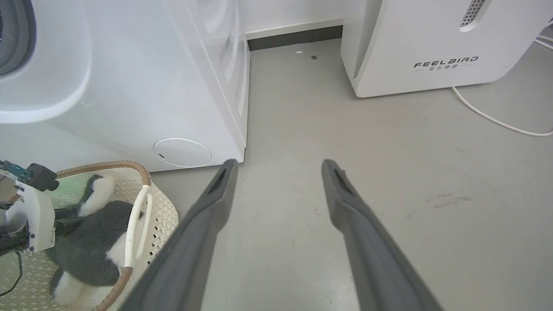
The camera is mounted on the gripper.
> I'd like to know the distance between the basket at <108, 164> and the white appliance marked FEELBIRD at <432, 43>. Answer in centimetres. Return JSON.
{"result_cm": 66.6}
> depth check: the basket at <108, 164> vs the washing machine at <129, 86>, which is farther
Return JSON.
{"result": "basket"}
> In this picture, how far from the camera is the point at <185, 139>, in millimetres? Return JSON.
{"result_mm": 397}
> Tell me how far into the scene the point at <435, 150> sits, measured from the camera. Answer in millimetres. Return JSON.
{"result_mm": 467}
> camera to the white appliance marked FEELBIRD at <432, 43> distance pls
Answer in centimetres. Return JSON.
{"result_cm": 43.0}
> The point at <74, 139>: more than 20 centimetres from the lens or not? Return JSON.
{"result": true}
